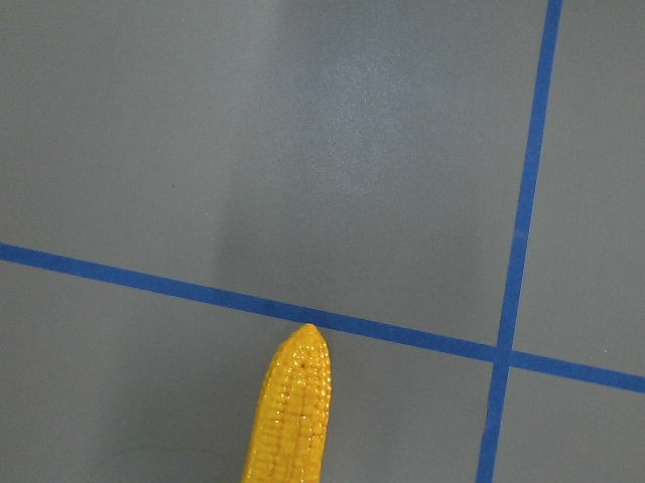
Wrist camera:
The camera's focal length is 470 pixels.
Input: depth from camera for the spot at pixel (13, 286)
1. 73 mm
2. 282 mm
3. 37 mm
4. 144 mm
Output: 2.
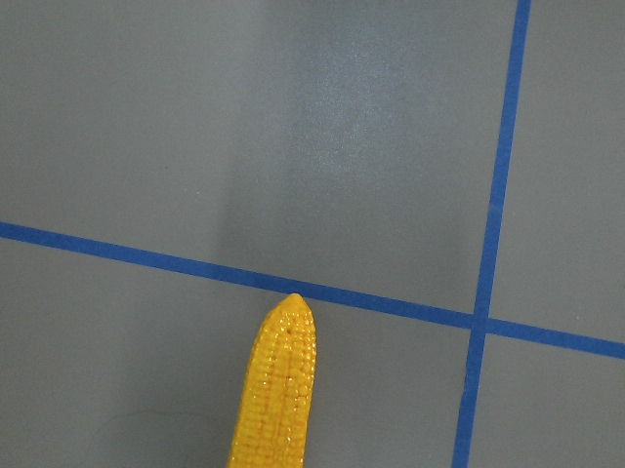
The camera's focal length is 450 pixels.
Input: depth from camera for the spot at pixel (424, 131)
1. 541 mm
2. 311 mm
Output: 2.
